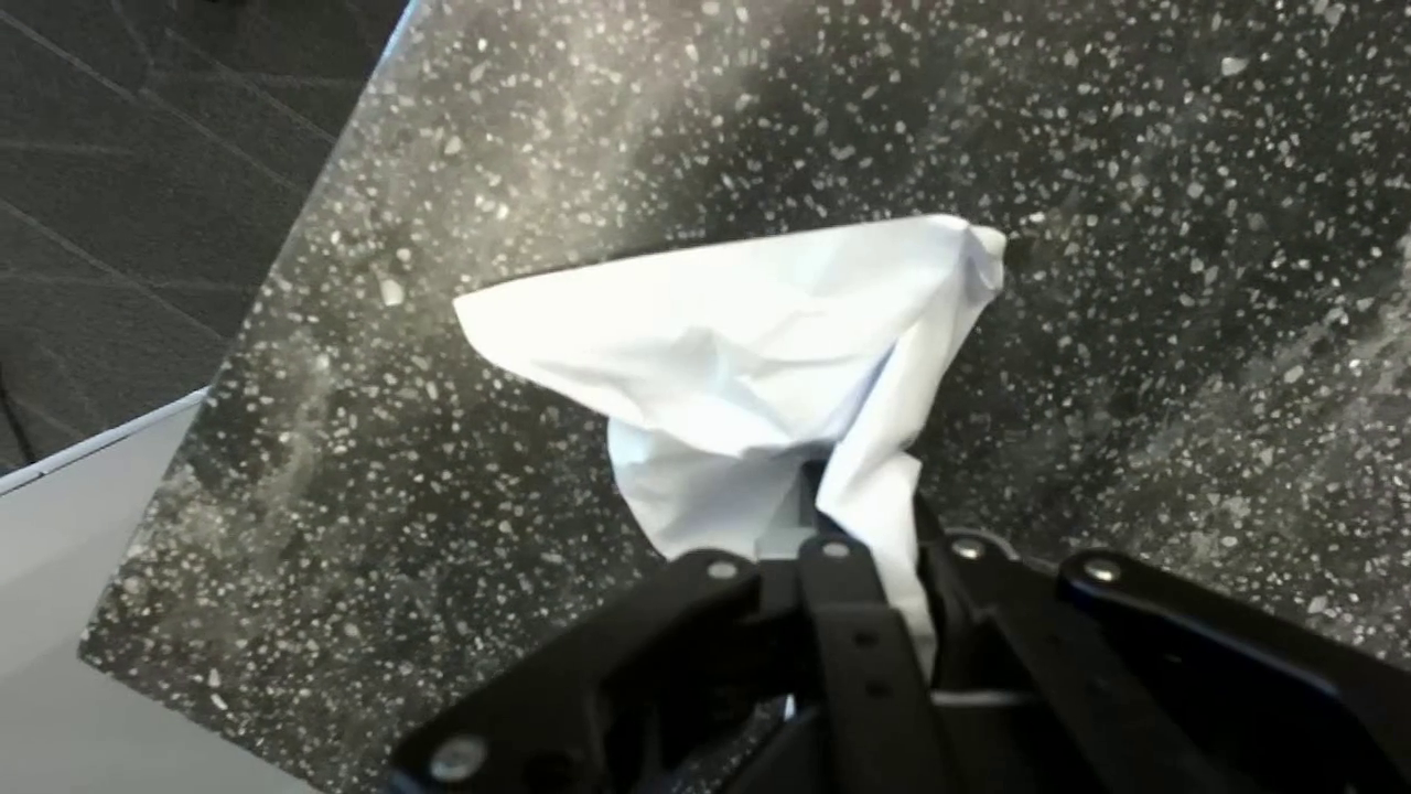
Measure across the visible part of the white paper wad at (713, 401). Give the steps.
True span ≈ 9.1 cm
Edges: (485, 359), (914, 439)
Span in pixels = √((914 − 485)² + (439 − 359)²) = 436 px
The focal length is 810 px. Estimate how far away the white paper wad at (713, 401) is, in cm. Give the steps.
Depth = focal length × true span ÷ span in pixels = 810 × 9.1 ÷ 436 = 16.9 cm
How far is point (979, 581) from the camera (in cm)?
12.0
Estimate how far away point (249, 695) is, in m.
0.20
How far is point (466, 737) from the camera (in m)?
0.09
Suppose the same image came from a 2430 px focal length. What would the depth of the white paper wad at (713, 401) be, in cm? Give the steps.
Depth = focal length × true span ÷ span in pixels = 2430 × 9.1 ÷ 436 = 50.7 cm
